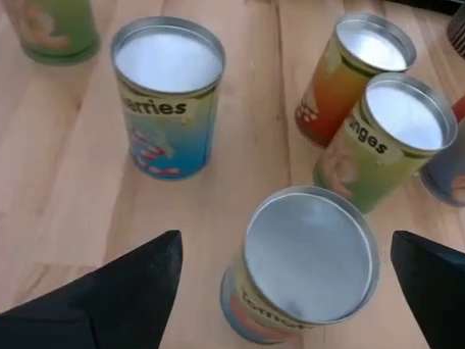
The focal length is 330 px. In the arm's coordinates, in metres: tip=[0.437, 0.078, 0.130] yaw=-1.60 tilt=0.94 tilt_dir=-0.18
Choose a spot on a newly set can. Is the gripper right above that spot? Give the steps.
Newly set can: pixel (300, 279)
Going straight down, the gripper lands at: (264, 281)
Gap right in the picture: about 0.017 m
Gap up in the picture: about 0.002 m
Picture right, in the arm's axes = (cos(yaw), sin(yaw)) = (cos(-1.60), sin(-1.60)) = (-0.029, -1.000)
Picture up, in the arm's axes = (-sin(yaw), cos(yaw)) = (1.000, -0.029)
Move = gap right * picture right + gap up * picture up = 0.017 * (-0.029, -1.000) + 0.002 * (1.000, -0.029) = (0.002, -0.017) m
Target = tip + move = (0.437, 0.078) + (0.002, -0.017) = (0.439, 0.061) m
Length of the move = sqrt(0.002^2 + (-0.017)^2) = 0.017 m
Lined up (within 0.02 m)? 0.017 < 0.02, so yes
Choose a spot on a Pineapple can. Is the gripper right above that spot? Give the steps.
Pineapple can: pixel (53, 23)
Going straight down, the gripper lands at: (264, 281)
Gap right in the picture: about -0.165 m
Gap up in the picture: about 0.209 m
Picture right, in the arm's axes = (cos(yaw), sin(yaw)) = (cos(-1.60), sin(-1.60)) = (-0.029, -1.000)
Picture up, in the arm's axes = (-sin(yaw), cos(yaw)) = (1.000, -0.029)
Move = gap right * picture right + gap up * picture up = -0.165 * (-0.029, -1.000) + 0.209 * (1.000, -0.029) = (0.214, 0.159) m
Target = tip + move = (0.437, 0.078) + (0.214, 0.159) = (0.651, 0.237) m
Length of the move = sqrt(0.214^2 + 0.159^2) = 0.267 m
Lined up (within 0.02 m)? 0.267 >= 0.02, so no
